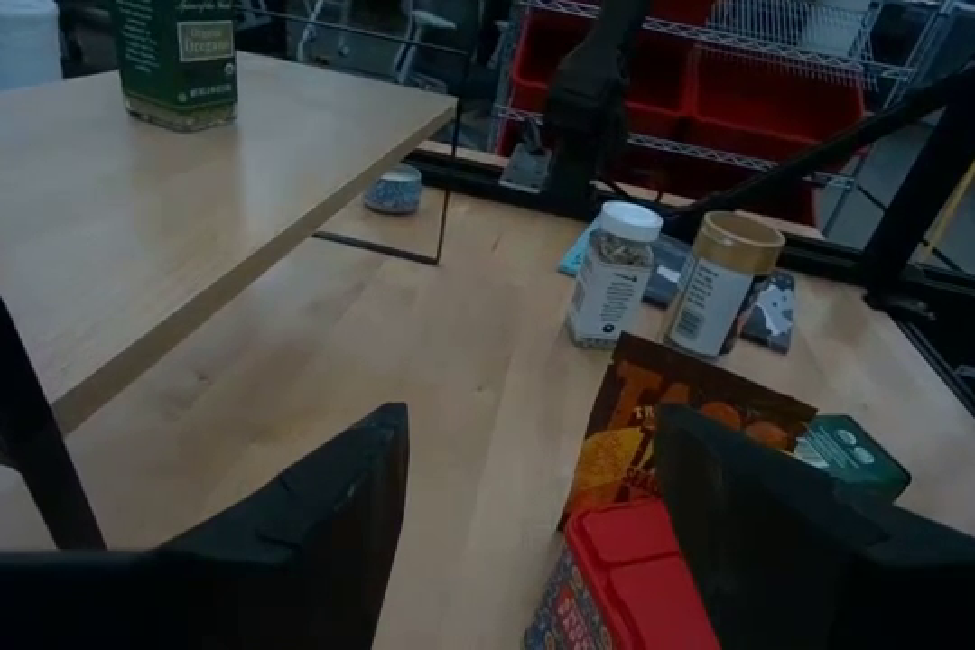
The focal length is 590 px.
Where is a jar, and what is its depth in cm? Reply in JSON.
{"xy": [618, 264], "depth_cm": 42.0}
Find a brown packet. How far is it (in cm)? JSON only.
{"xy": [654, 376], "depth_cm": 24.5}
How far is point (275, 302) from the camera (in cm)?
44.3
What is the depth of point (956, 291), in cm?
65.4
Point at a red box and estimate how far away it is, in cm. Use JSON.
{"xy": [768, 111], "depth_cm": 185.7}
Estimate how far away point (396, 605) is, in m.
0.260
